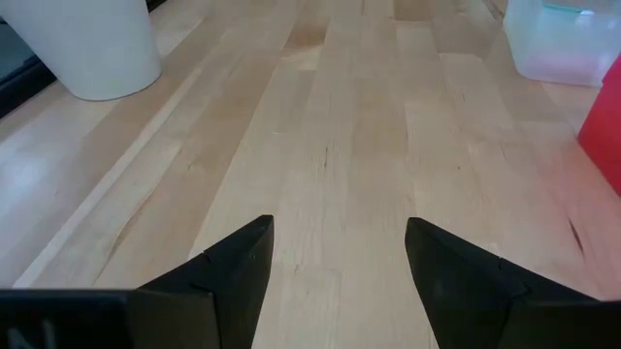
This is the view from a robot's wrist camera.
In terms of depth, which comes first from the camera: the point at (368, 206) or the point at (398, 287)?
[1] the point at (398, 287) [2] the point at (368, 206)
1
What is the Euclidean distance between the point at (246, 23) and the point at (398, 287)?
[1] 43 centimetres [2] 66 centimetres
1
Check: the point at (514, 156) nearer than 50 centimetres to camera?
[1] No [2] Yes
2
